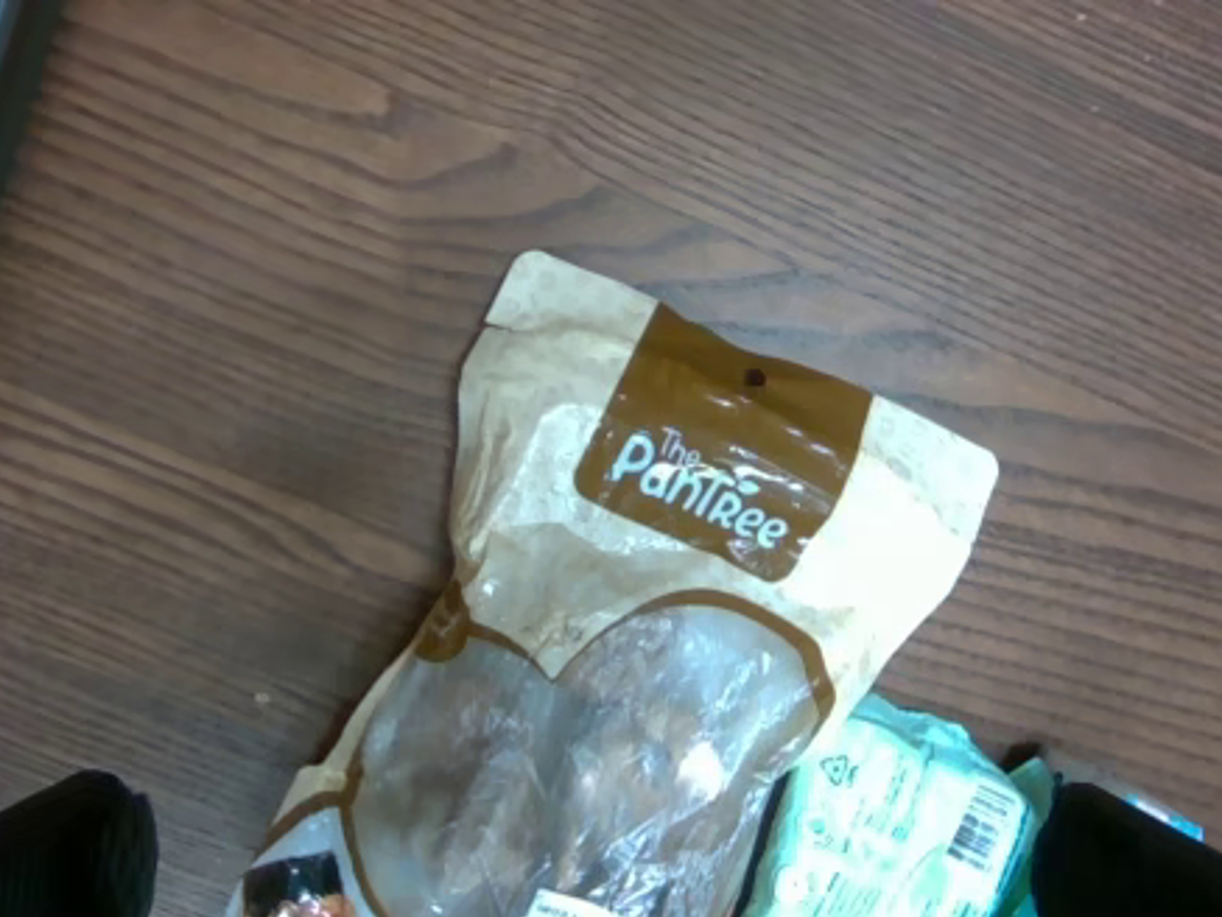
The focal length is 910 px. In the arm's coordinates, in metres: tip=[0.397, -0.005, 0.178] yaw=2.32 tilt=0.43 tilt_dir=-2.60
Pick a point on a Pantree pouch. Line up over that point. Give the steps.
Pantree pouch: at (711, 513)
Spot straight below the gripper: (525, 612)
Gap right in the image ≈ 0.051 m
Gap up in the image ≈ 0.027 m
Image right, in the arm's axes = (cos(yaw), sin(yaw)) = (cos(2.32), sin(2.32)) = (-0.681, 0.732)
Image up, in the arm's axes = (-sin(yaw), cos(yaw)) = (-0.732, -0.681)
Move = gap right × image right + gap up × image up = 0.051 × (-0.681, 0.732) + 0.027 × (-0.732, -0.681) = (-0.054, 0.019) m
Target = tip + move = (0.397, -0.005) + (-0.054, 0.019) = (0.343, 0.014) m
Length of the move = √((-0.054)² + 0.019²) = 0.057 m
Lined up before the move (within 0.02 m)? 0.057 ≥ 0.02, so no
